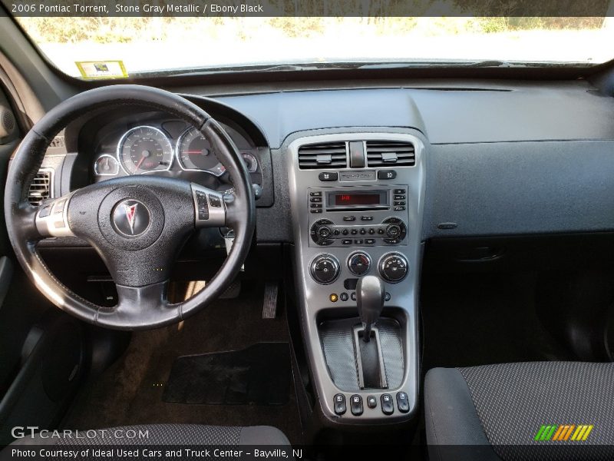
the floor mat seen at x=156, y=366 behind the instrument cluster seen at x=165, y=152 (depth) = 34.3 cm.
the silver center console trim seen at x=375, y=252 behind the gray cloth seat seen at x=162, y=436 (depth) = 20.6 cm.
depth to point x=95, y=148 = 109.8 cm.
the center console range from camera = 106.7 cm.
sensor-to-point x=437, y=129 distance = 111.8 cm.
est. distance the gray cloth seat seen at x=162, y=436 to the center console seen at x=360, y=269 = 44.5 cm.
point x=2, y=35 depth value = 103.1 cm.
